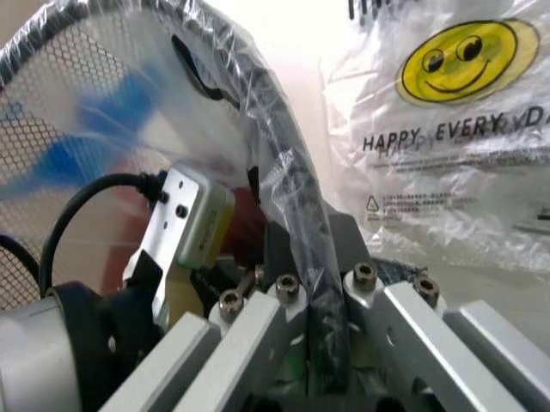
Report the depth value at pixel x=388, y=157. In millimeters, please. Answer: ~368 mm
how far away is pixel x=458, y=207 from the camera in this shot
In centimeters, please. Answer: ~32.6 cm
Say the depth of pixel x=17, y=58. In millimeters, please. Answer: ~128 mm
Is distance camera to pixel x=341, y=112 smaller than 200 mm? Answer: no
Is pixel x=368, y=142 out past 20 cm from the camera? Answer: yes
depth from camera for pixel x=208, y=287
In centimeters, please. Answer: ~17.9 cm
